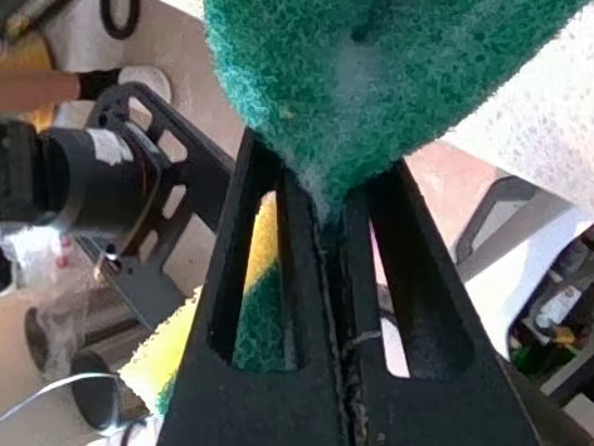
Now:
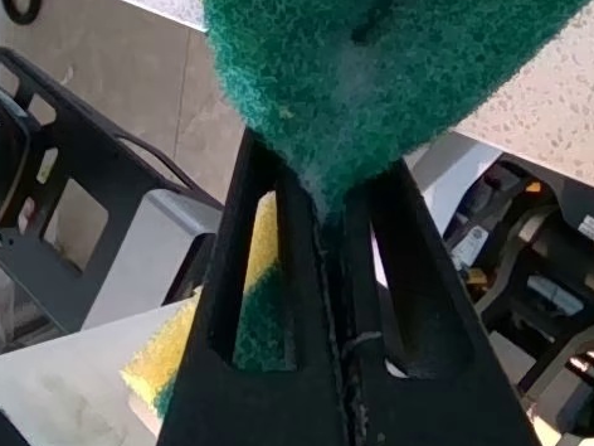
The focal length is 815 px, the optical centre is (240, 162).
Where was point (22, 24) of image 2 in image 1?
[118, 38]
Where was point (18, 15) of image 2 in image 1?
[115, 30]
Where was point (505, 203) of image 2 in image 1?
out of view
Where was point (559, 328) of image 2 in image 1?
out of view
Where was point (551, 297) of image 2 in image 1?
out of view
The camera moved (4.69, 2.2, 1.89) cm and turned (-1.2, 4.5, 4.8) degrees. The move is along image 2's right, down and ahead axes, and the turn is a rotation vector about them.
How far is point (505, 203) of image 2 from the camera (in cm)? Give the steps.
In image 1: out of view, so can't triangulate
Depth ≈ 112.9 cm
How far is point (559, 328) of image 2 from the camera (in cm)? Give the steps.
In image 1: out of view, so can't triangulate
Depth ≈ 105.7 cm
